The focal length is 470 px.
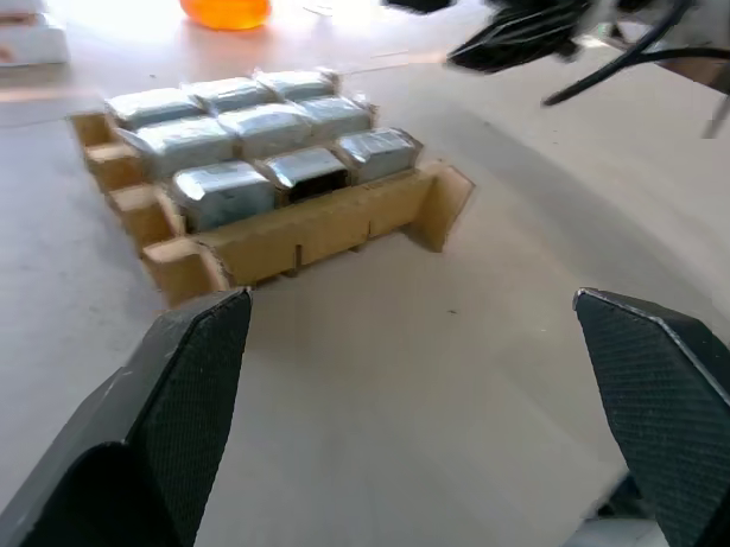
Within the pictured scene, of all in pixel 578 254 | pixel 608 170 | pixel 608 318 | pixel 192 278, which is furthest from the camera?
pixel 608 170

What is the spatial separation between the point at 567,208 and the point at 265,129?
0.22 meters

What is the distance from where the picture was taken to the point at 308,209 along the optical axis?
228mm

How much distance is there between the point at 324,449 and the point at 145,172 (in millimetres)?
157

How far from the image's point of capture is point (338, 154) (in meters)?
0.25

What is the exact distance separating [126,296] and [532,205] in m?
0.26

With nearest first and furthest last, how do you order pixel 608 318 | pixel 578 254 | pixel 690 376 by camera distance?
pixel 690 376 → pixel 608 318 → pixel 578 254

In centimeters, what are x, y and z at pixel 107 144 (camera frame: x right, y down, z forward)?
(-14.3, -7.2, 25.9)

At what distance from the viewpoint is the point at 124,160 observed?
0.23 metres

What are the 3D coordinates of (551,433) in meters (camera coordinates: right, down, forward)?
(0.078, 0.067, 0.192)

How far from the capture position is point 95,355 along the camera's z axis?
0.601ft

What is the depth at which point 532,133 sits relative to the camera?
400mm

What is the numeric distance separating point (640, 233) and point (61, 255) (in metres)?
0.35

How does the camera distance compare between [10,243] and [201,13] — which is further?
[201,13]

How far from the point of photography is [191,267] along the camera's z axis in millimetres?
201

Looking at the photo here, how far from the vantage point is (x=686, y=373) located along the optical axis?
66 millimetres

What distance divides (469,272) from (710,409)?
0.20 meters

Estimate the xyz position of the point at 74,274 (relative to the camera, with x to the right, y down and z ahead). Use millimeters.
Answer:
(-130, 1, 210)

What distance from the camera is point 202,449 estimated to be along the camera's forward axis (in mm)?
74

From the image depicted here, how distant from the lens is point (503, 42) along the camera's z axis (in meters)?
0.26

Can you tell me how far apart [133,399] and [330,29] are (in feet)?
1.75

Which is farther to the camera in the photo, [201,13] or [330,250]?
[201,13]
